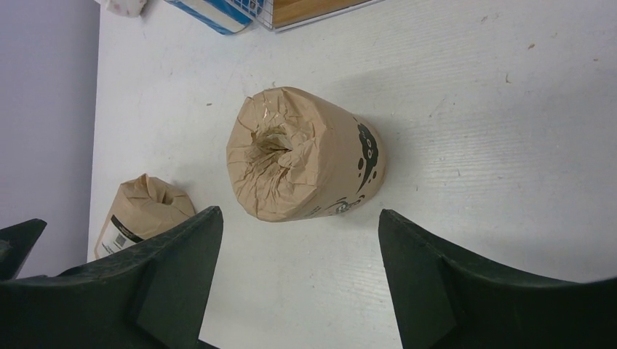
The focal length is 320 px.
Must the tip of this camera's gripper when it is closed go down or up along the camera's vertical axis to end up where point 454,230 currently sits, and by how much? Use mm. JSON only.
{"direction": "down", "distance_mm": 31}

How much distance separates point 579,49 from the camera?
233 millimetres

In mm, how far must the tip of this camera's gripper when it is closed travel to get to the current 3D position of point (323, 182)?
72

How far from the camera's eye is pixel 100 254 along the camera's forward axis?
17.07 inches

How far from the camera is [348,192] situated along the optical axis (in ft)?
0.855

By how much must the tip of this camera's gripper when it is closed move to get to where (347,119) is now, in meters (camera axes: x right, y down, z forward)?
(0.037, -0.062, 0.107)

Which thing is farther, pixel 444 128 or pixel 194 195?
pixel 194 195

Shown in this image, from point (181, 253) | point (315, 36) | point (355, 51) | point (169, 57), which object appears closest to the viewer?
point (181, 253)

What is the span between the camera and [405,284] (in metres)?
0.110

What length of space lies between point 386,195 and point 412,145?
0.054 meters

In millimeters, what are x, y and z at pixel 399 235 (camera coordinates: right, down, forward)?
(34, 23, 116)

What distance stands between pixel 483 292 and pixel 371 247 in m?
0.259

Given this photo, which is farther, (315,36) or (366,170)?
(315,36)

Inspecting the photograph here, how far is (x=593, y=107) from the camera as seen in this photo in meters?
0.226

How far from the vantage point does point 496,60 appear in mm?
263

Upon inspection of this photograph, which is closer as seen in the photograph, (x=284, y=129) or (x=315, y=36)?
(x=284, y=129)

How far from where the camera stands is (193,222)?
0.390ft

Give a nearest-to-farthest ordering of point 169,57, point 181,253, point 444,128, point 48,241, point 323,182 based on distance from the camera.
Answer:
point 181,253
point 323,182
point 444,128
point 169,57
point 48,241

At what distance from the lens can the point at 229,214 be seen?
17.11 inches

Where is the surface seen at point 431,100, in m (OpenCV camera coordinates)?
(0.116, -0.068, 0.291)

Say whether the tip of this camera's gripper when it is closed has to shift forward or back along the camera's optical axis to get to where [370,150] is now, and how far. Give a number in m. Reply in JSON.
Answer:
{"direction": "forward", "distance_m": 0.126}

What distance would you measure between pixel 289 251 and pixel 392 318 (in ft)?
0.441

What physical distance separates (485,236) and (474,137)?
8.4 centimetres

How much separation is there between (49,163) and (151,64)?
0.330 meters

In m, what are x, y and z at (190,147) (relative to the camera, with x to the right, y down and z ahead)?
(-0.180, -0.042, 0.492)

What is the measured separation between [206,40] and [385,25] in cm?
29.5

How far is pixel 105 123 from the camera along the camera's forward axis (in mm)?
665
